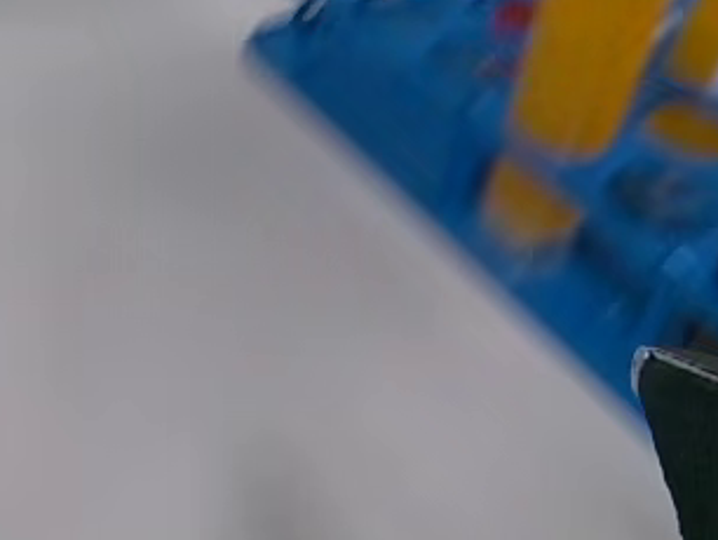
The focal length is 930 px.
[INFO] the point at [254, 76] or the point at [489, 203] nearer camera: point at [489, 203]
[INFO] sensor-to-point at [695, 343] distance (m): 0.226
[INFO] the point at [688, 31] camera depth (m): 0.277
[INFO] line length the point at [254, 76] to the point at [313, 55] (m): 0.034
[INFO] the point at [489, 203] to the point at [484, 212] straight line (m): 0.004
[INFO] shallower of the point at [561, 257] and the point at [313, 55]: point at [561, 257]
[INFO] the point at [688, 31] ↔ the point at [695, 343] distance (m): 0.099
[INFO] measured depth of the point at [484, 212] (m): 0.269
